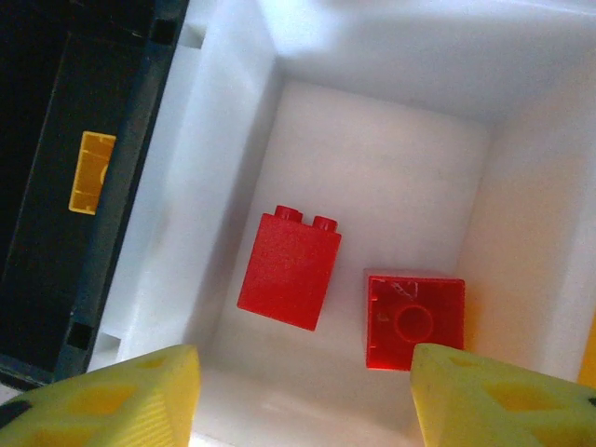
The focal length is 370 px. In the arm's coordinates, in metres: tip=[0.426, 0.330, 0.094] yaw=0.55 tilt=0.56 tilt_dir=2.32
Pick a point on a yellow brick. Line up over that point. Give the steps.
Yellow brick: at (93, 172)
Spot straight below the gripper: (318, 329)
Error right in the image ≈ -0.086 m
Error up in the image ≈ 0.060 m
Image right, in the arm's axes = (cos(yaw), sin(yaw)) = (cos(0.55), sin(0.55)) = (0.853, 0.523)
Image up, in the arm's axes = (-sin(yaw), cos(yaw)) = (-0.523, 0.853)
Move = error right × image right + error up × image up = -0.086 × (0.853, 0.523) + 0.060 × (-0.523, 0.853) = (-0.105, 0.006) m
New position = tip + move = (0.426, 0.330) + (-0.105, 0.006) = (0.321, 0.336) m
Length of the move = √((-0.105)² + 0.006²) = 0.105 m
Lined up already (within 0.02 m)? 0.105 ≥ 0.02, so no
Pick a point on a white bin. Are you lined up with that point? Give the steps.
White bin: at (233, 112)
Spot straight below the gripper: (318, 329)
Error right in the image ≈ -0.027 m
Error up in the image ≈ 0.076 m
Image right, in the arm's axes = (cos(yaw), sin(yaw)) = (cos(0.55), sin(0.55)) = (0.853, 0.523)
Image up, in the arm's axes = (-sin(yaw), cos(yaw)) = (-0.523, 0.853)
Move = error right × image right + error up × image up = -0.027 × (0.853, 0.523) + 0.076 × (-0.523, 0.853) = (-0.063, 0.051) m
New position = tip + move = (0.426, 0.330) + (-0.063, 0.051) = (0.363, 0.381) m
Length of the move = √((-0.063)² + 0.051²) = 0.081 m
Lined up (within 0.02 m)? 0.081 ≥ 0.02, so no
